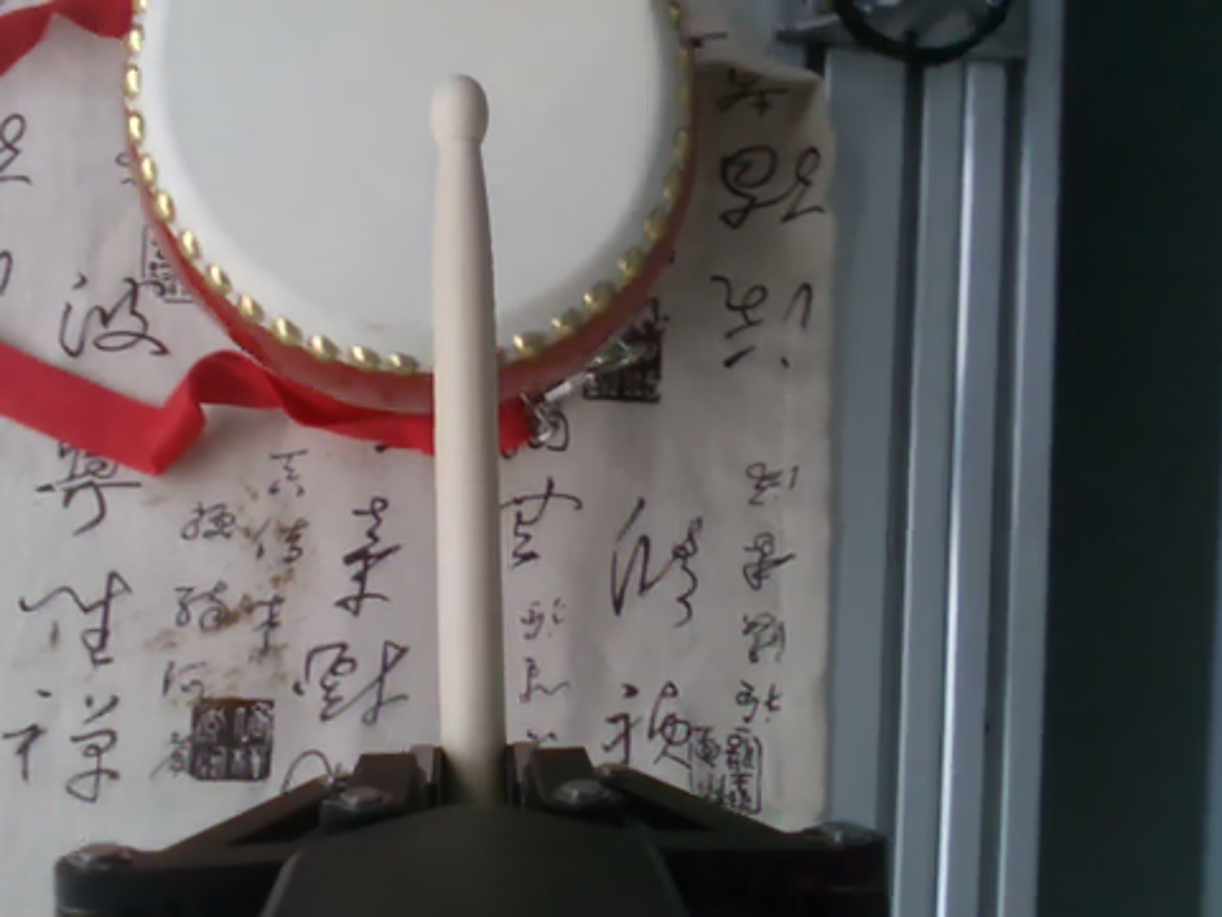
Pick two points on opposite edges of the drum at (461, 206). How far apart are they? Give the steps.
True size ≈ 15.5 cm
Edges: (146, 206), (683, 206)
Size in the image = 683 − 146 = 537 px
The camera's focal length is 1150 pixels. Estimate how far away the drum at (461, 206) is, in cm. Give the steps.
Depth = focal length × true size / size in the image = 1150 × 15.5 / 537 = 33.2 cm
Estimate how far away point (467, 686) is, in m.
0.16
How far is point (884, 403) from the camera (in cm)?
44.5
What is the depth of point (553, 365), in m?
0.34
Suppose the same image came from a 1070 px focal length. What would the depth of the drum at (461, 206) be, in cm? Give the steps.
Depth = focal length × true size / size in the image = 1070 × 15.5 / 537 = 30.9 cm
